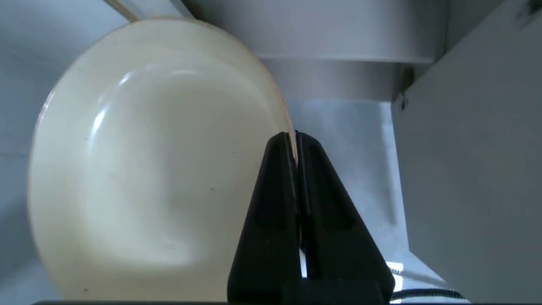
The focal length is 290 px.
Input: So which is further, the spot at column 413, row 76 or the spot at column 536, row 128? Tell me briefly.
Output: The spot at column 413, row 76 is deeper.
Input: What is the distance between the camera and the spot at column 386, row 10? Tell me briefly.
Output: I'd say 44.2 centimetres.
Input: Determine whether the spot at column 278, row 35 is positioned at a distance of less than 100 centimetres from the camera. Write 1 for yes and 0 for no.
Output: 1
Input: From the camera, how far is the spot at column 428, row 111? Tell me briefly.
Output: Depth: 51.1 centimetres.
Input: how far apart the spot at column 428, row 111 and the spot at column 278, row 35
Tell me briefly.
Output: ~29.9 centimetres
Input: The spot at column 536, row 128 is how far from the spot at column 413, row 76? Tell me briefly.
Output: Straight line: 35.6 centimetres.
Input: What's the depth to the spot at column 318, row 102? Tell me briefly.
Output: I'd say 88.8 centimetres.
